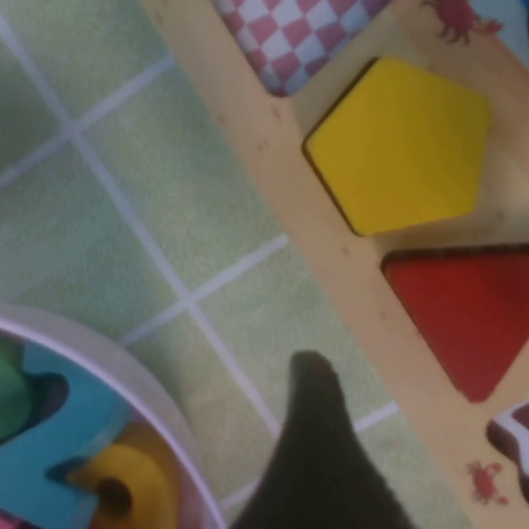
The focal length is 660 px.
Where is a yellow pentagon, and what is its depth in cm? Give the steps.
Pixel: (399, 140)
Opposite edges: (362, 236), (432, 73)
Size in pixels = √((432 − 362)² + (236 − 73)²) = 177 px
Real size ≈ 3.7 cm
Depth = focal length × real size / size in pixels = 660 × 3.7 / 177 = 13.8 cm
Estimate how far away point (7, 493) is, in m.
0.149
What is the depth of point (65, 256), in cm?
16.3
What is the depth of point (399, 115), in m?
0.143
